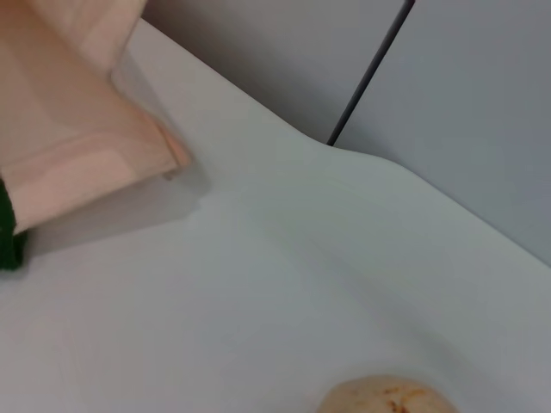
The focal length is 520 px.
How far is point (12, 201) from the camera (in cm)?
20.9
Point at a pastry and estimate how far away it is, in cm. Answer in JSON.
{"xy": [386, 397], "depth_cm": 20.5}
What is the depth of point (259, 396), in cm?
20.1
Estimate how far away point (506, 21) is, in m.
0.218
